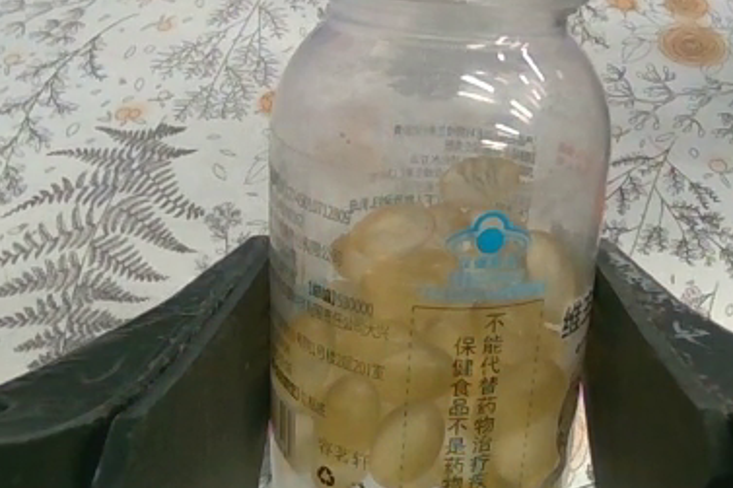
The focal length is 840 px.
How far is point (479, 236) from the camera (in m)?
0.11
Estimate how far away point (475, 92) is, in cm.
10.3
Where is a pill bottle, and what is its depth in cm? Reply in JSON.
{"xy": [438, 125], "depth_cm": 10.3}
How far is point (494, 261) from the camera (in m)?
0.11
